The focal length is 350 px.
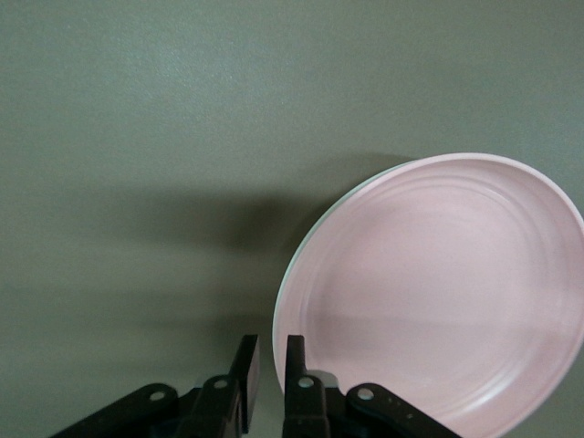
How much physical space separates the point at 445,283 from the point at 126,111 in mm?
216

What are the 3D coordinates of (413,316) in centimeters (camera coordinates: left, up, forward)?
(-7.8, -6.1, 23.3)

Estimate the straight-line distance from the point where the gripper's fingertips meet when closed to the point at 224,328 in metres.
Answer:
0.06

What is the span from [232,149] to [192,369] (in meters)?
0.14

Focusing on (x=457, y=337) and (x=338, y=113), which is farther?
(x=457, y=337)

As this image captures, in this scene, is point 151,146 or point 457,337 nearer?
point 151,146

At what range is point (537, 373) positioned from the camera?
0.783ft

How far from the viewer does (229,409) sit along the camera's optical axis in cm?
10.5

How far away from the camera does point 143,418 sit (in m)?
0.10

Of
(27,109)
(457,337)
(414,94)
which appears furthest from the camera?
(457,337)

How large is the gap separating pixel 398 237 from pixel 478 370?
118 mm

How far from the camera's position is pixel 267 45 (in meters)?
0.19

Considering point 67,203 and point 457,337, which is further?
point 457,337

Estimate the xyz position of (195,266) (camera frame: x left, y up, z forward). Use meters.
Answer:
(0.058, -0.026, 0.206)

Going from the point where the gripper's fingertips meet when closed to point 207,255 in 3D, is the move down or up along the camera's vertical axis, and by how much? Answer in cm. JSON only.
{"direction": "up", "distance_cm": 4.4}

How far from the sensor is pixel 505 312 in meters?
0.24

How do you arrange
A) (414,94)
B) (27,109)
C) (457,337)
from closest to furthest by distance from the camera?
1. (27,109)
2. (414,94)
3. (457,337)

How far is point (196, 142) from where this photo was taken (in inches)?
7.55

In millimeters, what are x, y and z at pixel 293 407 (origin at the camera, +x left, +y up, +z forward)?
(0, -55, 104)

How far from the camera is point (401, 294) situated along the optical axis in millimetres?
227

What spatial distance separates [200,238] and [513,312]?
213mm

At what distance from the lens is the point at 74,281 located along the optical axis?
0.20 m

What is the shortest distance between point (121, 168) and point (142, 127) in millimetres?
25

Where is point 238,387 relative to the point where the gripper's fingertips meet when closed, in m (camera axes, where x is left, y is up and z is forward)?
(0.009, 0.006, -0.044)

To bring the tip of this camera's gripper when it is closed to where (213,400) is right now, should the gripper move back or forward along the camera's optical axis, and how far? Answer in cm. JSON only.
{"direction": "back", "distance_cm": 5.6}

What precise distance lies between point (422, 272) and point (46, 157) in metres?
0.23

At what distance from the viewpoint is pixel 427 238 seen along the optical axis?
0.724 ft
